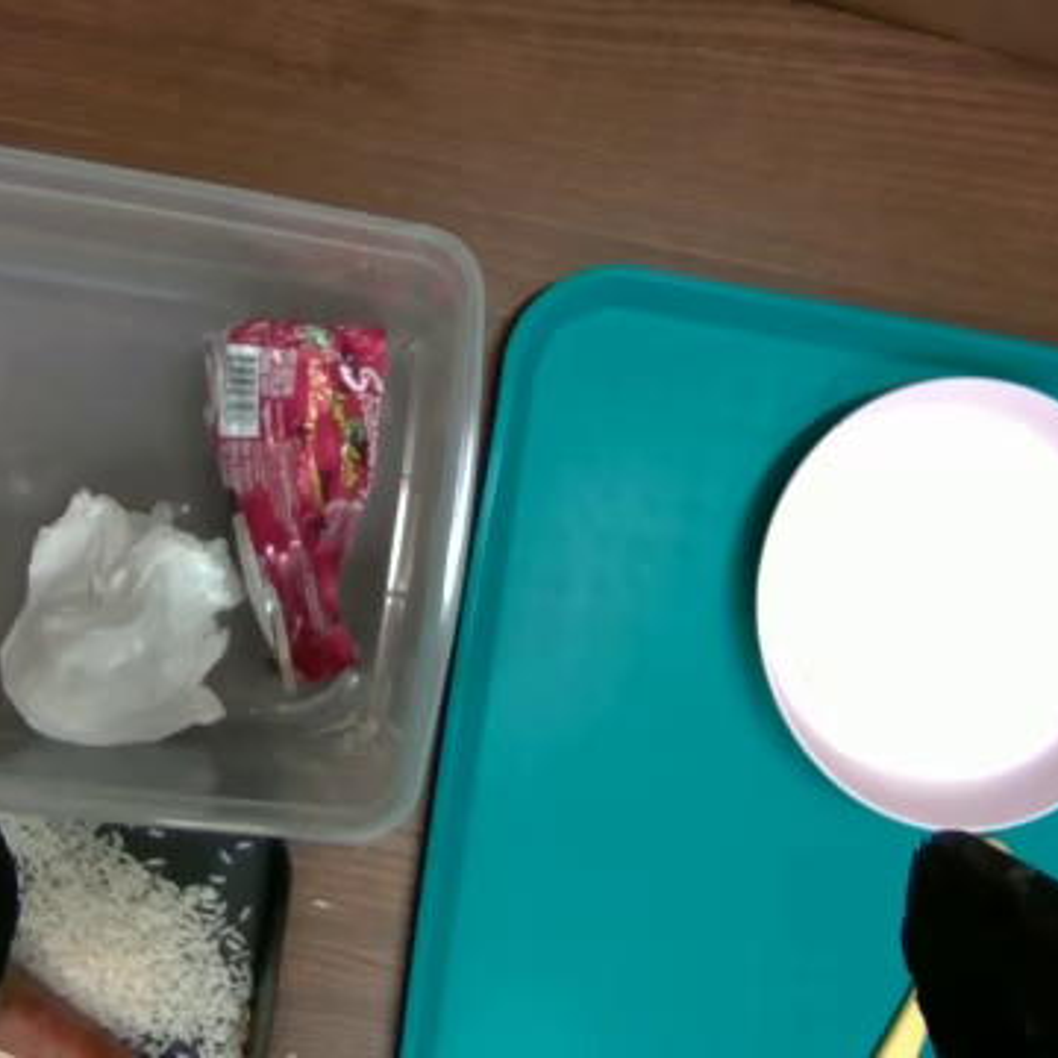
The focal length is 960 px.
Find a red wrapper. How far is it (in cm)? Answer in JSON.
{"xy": [310, 486], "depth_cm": 36.2}
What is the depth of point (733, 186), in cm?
41.0
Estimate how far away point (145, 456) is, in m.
0.375
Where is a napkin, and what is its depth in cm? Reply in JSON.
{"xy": [124, 621], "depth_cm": 31.5}
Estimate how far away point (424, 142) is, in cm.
39.5
